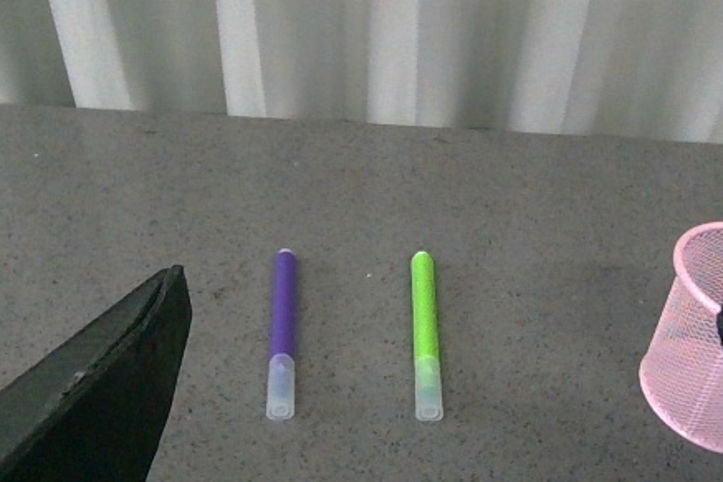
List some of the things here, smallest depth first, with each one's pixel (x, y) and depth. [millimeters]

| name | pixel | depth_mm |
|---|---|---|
| purple marker | [280, 393] | 378 |
| green marker | [429, 406] | 378 |

